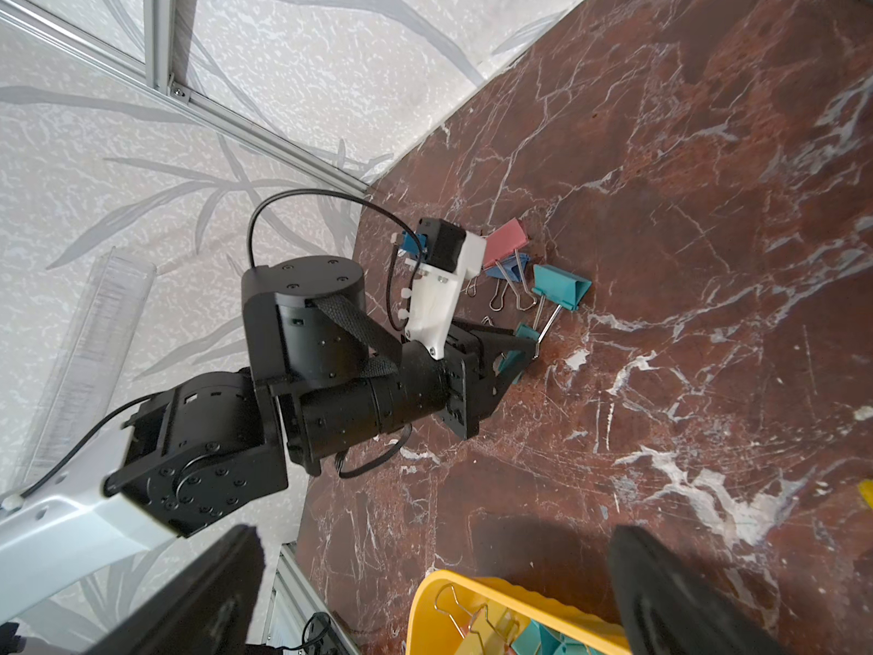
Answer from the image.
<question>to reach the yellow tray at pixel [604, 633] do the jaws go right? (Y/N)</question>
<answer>Y.</answer>
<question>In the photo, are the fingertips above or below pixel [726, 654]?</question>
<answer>The fingertips appear above pixel [726, 654] in the photo.</answer>
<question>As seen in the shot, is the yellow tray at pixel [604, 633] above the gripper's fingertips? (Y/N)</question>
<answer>N.</answer>
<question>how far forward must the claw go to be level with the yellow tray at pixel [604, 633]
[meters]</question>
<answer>0.046m more.</answer>
